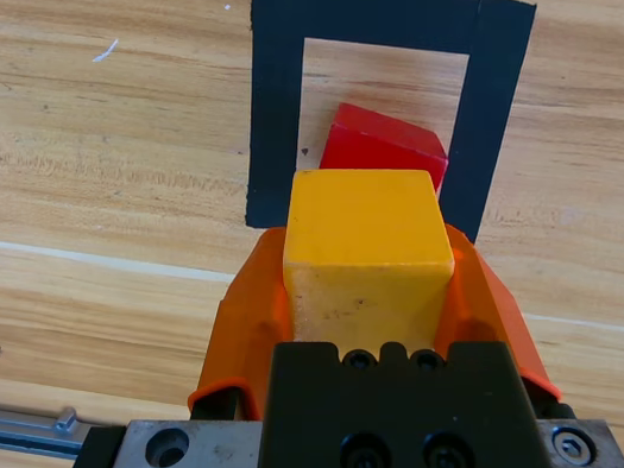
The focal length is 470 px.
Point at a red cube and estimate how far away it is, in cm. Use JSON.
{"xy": [384, 141], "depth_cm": 14.9}
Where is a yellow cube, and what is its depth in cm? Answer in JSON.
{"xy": [366, 245], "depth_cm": 11.8}
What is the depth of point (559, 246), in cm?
20.3
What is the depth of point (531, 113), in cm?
18.1
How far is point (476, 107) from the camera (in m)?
0.181
